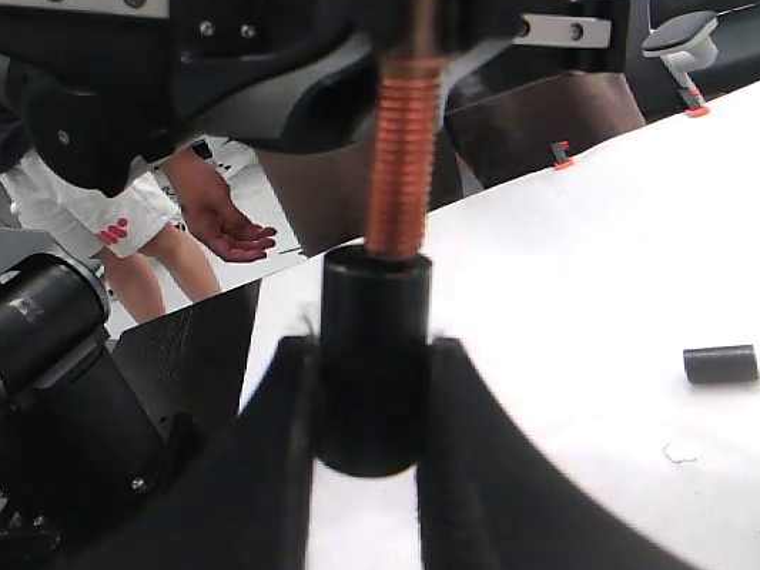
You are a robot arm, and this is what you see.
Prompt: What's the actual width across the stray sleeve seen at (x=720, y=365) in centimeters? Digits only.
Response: 1.9

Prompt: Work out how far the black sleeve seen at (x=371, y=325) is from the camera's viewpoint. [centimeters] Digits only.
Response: 10.4

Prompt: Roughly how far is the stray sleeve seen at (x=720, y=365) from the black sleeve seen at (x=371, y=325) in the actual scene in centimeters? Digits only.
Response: 31.7

